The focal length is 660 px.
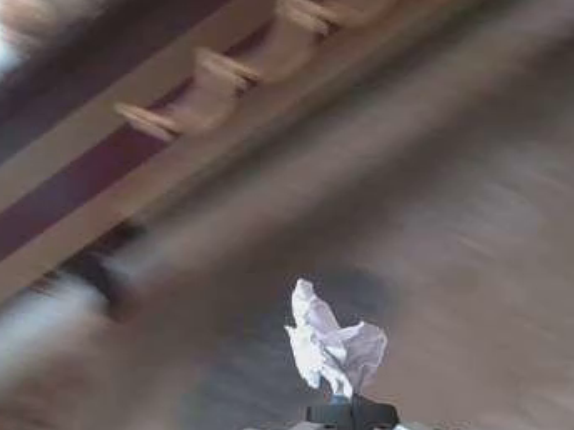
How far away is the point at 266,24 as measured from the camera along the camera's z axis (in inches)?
26.72

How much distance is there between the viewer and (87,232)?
30.73 inches

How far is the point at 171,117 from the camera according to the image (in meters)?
0.706

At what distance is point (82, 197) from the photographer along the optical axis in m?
0.751

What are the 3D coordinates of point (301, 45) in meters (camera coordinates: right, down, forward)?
(0.015, -0.172, 0.681)

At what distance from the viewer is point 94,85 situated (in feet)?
2.234

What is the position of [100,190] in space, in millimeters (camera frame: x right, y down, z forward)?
(-209, -26, 751)

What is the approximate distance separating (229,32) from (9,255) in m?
0.366

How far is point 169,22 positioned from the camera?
0.662 meters

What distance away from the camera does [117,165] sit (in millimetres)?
738

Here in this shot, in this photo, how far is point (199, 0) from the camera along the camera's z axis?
658 millimetres
